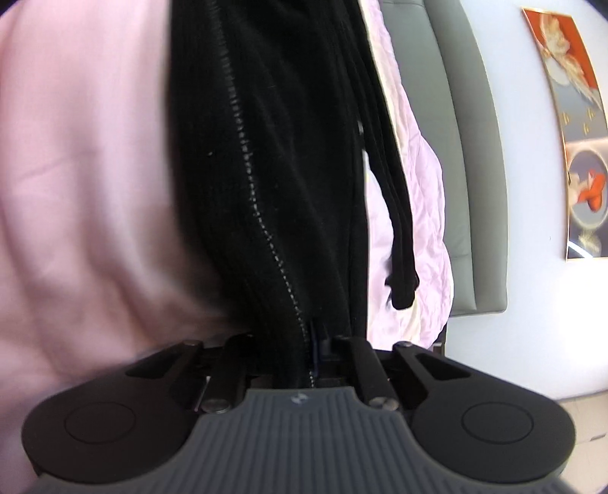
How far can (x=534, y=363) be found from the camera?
113.1 cm

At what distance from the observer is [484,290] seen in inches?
44.44

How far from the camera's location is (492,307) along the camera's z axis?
3.784 feet

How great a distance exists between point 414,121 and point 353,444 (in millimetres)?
805

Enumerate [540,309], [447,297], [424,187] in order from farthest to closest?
[540,309] → [447,297] → [424,187]

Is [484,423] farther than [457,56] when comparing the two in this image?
No

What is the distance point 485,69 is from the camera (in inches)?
35.81

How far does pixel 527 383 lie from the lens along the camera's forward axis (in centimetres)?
114.6

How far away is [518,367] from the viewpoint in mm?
1171

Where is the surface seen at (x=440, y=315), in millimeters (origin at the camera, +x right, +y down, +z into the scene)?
(447, 194, 829)

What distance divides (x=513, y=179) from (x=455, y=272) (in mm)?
558

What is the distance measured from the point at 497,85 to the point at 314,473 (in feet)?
5.155

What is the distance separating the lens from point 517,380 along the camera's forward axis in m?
1.172

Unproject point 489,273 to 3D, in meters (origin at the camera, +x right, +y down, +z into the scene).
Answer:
(0.857, 0.082, 1.099)

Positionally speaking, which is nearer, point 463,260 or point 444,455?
point 444,455

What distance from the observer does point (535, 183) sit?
101.2 centimetres

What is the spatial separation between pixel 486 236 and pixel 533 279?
1.396 ft

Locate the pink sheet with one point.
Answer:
[95,171]

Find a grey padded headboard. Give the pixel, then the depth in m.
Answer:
[467, 152], 1.020 m

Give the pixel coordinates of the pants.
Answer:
[285, 133]
